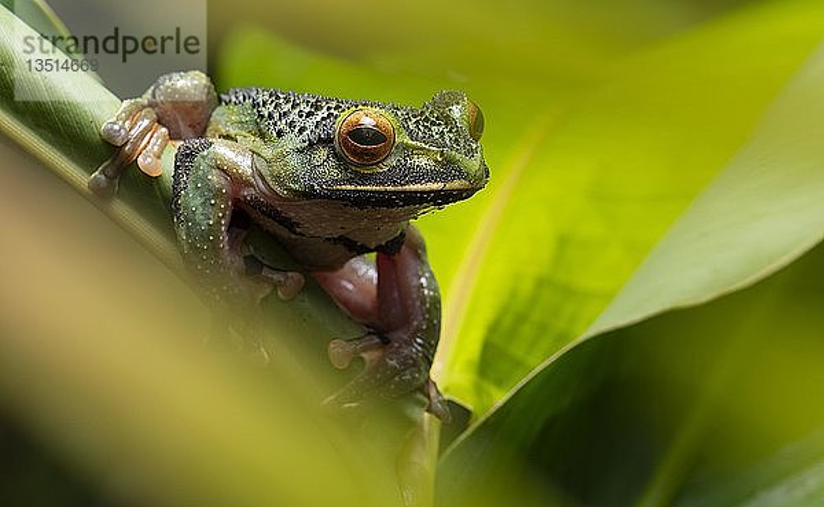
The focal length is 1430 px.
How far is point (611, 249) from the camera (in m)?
0.220
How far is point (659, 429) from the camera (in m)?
0.194
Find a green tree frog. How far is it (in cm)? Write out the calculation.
Location: (312, 204)
Opposite edges: (125, 102), (436, 283)
Apparent span = sqrt((436 - 125)^2 + (283 - 102)^2) = 360 px
True span ≈ 5.3 cm
Depth = focal length * true span / apparent span = 1430 * 5.3 / 360 = 21.1 cm
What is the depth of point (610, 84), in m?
0.245
